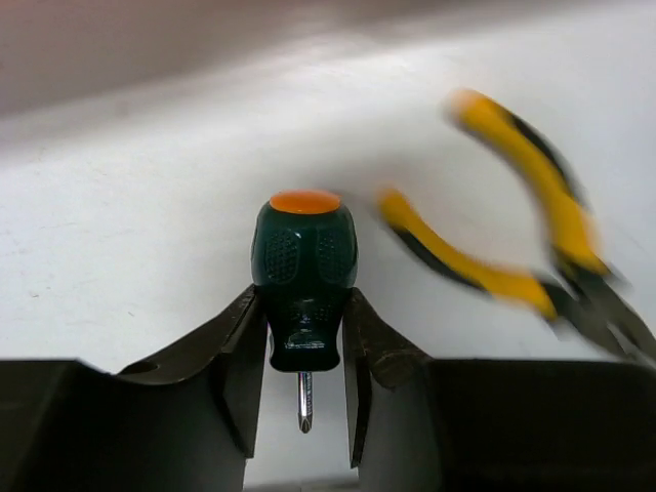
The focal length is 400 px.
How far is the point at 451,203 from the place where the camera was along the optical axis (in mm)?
161

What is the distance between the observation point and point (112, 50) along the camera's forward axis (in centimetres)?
14.6

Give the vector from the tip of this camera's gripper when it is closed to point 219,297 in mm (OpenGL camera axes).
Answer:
(-40, -5, -31)

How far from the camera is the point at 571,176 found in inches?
5.90

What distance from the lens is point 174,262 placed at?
17.5 cm

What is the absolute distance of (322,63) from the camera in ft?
0.474

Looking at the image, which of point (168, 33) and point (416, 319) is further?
point (416, 319)

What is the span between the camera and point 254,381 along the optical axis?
112 mm

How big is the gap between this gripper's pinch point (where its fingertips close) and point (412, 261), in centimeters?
5.0

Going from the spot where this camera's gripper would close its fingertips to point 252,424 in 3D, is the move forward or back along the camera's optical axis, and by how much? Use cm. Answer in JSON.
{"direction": "back", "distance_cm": 3.8}

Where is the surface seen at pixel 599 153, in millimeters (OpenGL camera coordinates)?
(106, 37, -151)

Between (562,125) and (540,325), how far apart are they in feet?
0.281

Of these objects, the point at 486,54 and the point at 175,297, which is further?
the point at 175,297

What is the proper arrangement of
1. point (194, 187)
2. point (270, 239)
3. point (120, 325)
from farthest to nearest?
point (120, 325), point (194, 187), point (270, 239)

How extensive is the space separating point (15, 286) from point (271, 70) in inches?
5.98

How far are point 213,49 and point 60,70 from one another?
0.194ft

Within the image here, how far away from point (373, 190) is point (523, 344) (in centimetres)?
10.0

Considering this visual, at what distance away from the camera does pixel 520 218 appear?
6.36 inches

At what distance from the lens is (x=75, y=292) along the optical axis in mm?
183

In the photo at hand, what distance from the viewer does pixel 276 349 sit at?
0.130 m

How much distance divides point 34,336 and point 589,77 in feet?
0.857

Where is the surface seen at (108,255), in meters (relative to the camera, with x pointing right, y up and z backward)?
(-0.093, -0.003, -0.175)

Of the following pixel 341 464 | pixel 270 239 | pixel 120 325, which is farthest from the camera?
pixel 341 464

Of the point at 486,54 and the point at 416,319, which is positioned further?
the point at 416,319

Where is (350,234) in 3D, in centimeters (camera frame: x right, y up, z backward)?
(0.9, 0.5, -12.6)

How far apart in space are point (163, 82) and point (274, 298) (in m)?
0.093

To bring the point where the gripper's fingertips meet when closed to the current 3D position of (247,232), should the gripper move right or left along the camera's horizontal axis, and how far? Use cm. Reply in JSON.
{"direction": "left", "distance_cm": 2.5}
